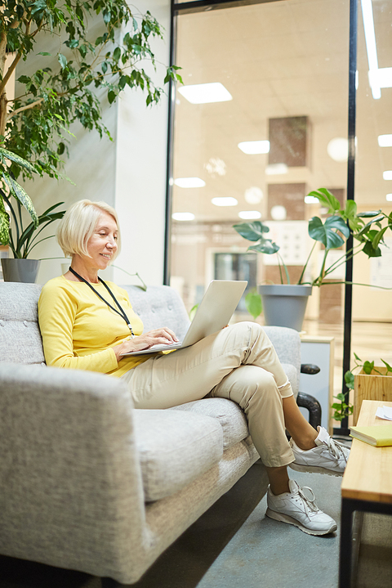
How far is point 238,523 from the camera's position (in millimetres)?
1687

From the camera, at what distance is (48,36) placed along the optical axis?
2.85 metres

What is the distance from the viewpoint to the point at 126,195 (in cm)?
289

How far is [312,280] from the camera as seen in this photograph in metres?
3.14

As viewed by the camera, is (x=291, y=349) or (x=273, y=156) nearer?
(x=291, y=349)

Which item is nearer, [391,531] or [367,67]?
[391,531]

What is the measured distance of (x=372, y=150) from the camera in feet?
9.88

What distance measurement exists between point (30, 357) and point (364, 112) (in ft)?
8.14

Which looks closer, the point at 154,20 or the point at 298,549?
the point at 298,549

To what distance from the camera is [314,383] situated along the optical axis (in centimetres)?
281

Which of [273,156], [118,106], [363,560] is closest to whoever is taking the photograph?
[363,560]

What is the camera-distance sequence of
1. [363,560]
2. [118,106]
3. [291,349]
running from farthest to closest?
[118,106]
[291,349]
[363,560]

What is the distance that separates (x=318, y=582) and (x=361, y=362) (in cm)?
185

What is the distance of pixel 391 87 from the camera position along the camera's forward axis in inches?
119

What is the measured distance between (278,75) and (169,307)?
175 centimetres

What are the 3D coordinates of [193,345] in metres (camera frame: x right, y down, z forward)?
(-0.01, 0.17, 1.69)

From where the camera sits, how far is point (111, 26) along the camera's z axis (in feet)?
8.38

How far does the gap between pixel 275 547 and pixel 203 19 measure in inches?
127

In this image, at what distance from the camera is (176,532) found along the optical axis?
117 centimetres

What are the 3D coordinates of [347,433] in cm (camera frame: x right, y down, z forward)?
(90, 82, 298)

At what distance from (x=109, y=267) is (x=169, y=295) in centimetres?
36

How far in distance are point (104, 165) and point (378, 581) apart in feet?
7.47

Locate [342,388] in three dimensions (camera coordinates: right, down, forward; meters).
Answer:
(0.89, 0.58, 3.05)
